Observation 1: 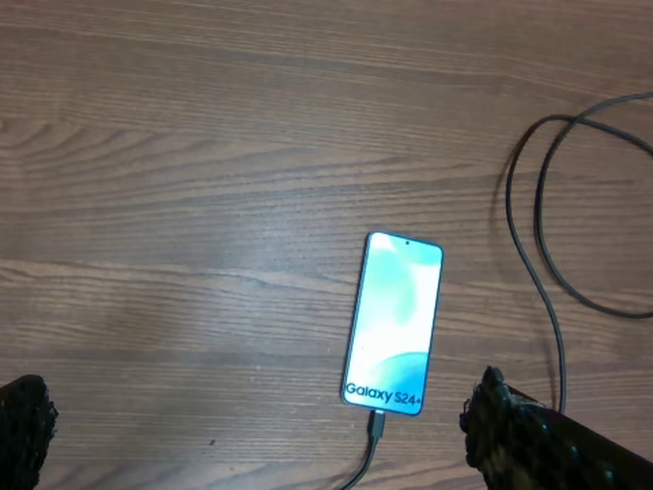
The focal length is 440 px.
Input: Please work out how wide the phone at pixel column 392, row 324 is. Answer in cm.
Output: 7.3
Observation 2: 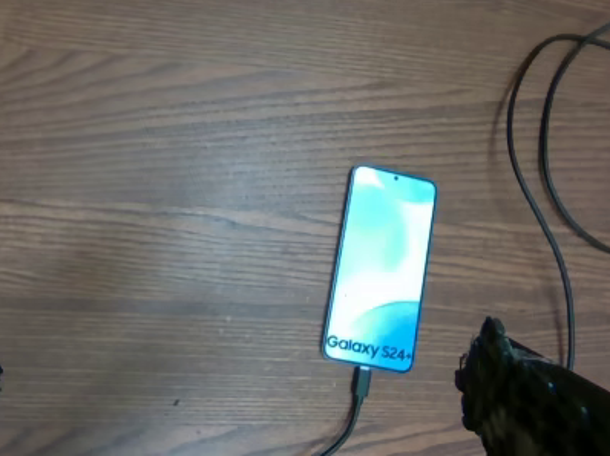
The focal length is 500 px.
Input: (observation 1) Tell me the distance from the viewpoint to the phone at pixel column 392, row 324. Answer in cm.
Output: 40.1
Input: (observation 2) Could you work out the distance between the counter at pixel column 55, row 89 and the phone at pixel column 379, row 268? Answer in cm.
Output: 29.4
